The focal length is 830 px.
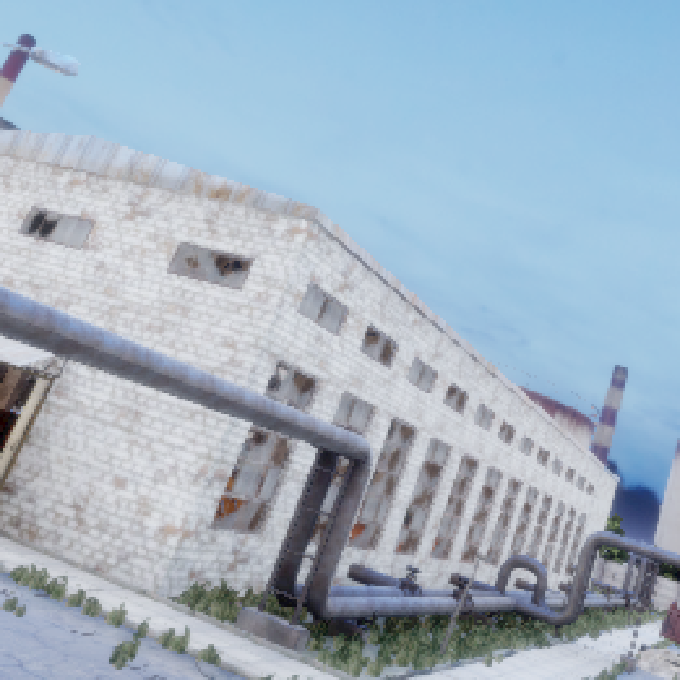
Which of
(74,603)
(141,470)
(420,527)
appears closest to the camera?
(74,603)

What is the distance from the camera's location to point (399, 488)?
36.5m

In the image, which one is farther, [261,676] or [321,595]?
[321,595]

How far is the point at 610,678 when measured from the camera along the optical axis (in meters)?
31.2

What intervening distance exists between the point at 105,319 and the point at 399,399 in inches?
461

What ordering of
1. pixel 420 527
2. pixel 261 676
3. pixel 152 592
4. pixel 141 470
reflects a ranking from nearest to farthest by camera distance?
pixel 261 676 → pixel 152 592 → pixel 141 470 → pixel 420 527

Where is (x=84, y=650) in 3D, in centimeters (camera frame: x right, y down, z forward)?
(-444, 564, 1808)

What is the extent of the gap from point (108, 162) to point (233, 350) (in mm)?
8822

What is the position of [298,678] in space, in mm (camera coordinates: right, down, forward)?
(-613, 7346, 20283)

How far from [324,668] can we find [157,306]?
39.3 ft

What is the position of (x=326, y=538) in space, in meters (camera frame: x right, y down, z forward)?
(-0.05, 4.93, 22.82)

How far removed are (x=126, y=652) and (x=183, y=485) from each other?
793 cm

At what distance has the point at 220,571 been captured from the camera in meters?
27.0

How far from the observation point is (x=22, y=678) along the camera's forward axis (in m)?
15.6

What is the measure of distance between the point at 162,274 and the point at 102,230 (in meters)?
3.16

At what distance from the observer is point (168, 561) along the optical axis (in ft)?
81.7

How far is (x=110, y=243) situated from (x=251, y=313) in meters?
6.19

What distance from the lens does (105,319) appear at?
93.3 ft

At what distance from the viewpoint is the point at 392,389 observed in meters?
33.6

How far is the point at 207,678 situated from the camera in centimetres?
1836

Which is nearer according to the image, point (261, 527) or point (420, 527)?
point (261, 527)

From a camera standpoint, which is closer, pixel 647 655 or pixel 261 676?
pixel 261 676

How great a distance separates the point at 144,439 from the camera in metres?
26.4
